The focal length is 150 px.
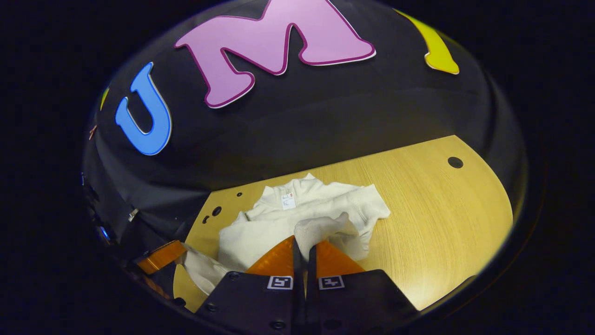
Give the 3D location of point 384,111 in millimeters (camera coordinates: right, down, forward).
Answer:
(215, -169, 301)

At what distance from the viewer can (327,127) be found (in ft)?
1.132

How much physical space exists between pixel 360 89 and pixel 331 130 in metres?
0.140

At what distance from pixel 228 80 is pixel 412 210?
48.8cm

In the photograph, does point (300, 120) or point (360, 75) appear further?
point (300, 120)

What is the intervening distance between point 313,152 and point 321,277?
372 mm

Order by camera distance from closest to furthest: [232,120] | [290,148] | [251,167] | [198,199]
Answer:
[232,120]
[290,148]
[251,167]
[198,199]

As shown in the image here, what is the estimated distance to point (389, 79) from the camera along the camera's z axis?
0.227m

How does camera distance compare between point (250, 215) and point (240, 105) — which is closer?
point (240, 105)

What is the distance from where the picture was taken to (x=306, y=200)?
1.297 ft

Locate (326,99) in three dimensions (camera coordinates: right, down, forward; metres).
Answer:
(0.060, -0.175, 0.281)

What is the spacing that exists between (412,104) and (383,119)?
0.107 m

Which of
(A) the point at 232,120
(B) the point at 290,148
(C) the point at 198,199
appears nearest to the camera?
(A) the point at 232,120

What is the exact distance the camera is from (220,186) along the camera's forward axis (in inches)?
21.12

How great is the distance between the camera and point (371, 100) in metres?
0.279

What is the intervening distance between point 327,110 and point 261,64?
181mm

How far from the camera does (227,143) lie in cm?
36.2

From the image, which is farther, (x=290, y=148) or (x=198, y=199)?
(x=198, y=199)

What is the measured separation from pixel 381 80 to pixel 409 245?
1.291 ft

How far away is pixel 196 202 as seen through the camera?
1.973ft

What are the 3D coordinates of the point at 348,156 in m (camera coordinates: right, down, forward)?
(0.153, -0.052, 0.438)

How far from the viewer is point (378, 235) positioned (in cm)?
24.7

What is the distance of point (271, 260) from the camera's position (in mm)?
94
